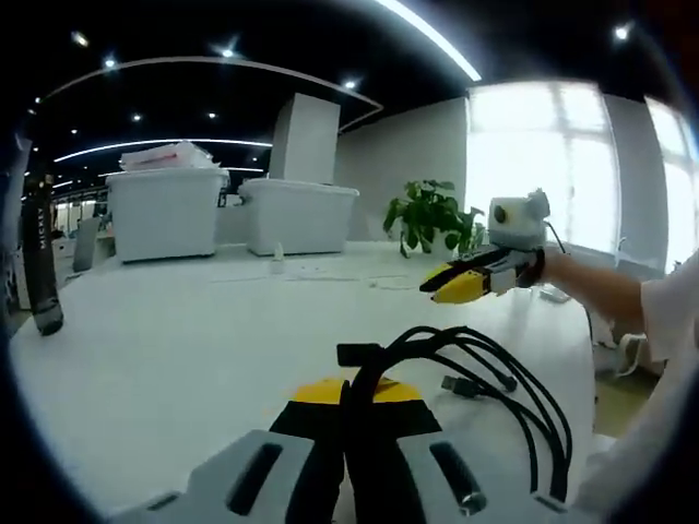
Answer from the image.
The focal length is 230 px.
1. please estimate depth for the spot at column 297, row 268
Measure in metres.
0.580 metres
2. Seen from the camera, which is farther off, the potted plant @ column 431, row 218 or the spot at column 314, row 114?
the spot at column 314, row 114
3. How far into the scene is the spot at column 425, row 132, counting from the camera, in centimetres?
258.6 centimetres
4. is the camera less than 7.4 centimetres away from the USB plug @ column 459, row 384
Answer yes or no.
no
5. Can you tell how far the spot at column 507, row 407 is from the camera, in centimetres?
13.3 centimetres
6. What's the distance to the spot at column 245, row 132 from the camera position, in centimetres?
372.9 centimetres
